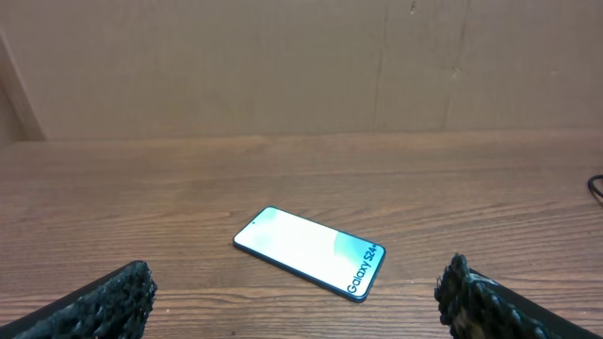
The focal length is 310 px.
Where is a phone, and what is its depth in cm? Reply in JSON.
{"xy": [335, 259], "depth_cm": 31.7}
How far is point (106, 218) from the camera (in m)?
0.392
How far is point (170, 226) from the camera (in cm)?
37.9
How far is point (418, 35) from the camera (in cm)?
54.7
